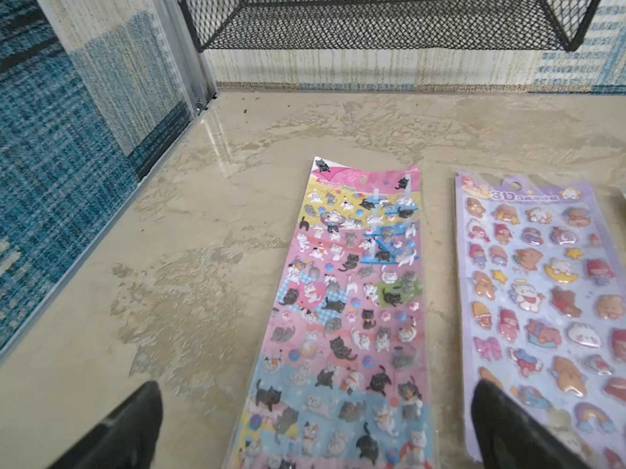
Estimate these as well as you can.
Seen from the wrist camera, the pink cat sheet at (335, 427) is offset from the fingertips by 0.8 cm right.
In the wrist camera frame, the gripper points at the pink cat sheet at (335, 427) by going down.
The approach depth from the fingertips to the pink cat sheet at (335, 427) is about 3.2 cm.
